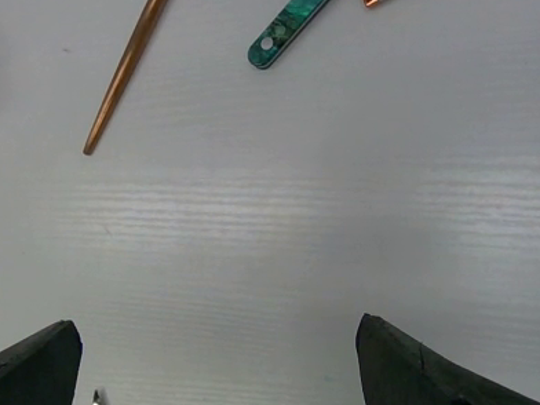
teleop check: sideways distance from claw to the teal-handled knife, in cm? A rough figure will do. It comes to 3 centimetres to the right.
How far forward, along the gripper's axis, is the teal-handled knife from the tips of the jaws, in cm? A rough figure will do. About 17 centimetres along the axis.
